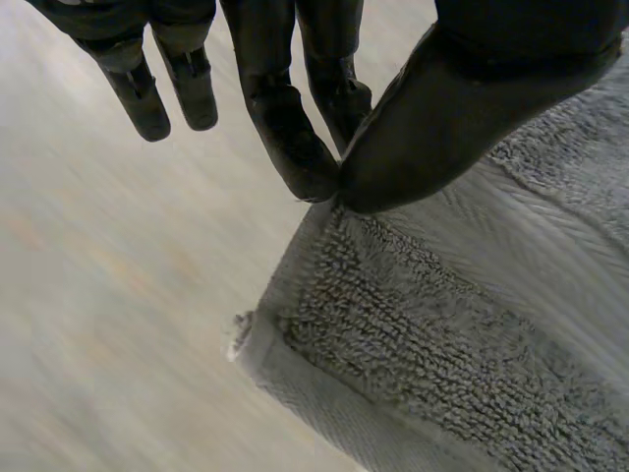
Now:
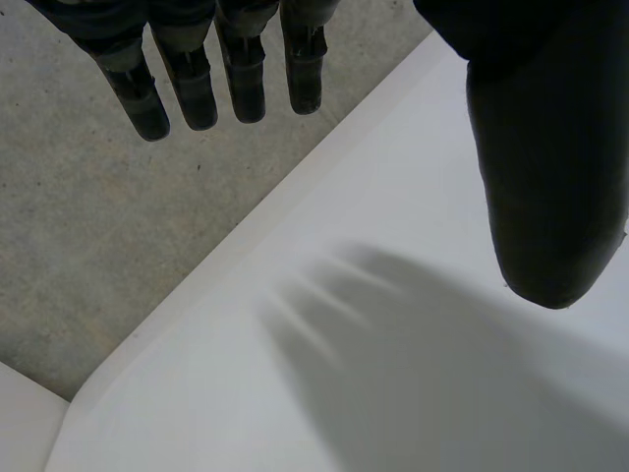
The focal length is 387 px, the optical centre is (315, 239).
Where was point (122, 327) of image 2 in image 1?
out of view
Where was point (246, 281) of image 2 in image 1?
out of view
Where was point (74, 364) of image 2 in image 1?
out of view
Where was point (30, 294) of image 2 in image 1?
out of view
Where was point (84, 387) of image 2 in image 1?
out of view
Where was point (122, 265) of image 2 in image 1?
out of view
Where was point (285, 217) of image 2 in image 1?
out of view
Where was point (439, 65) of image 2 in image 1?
out of view
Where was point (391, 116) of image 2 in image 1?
out of view
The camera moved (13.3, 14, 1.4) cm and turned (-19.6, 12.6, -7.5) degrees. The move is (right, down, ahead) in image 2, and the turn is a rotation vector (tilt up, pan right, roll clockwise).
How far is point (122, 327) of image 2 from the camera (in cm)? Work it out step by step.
Match in image 1: out of view, so can't triangulate
Depth ≈ 55.2 cm
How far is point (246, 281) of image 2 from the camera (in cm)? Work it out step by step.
Match in image 1: out of view, so can't triangulate
Depth ≈ 36.0 cm
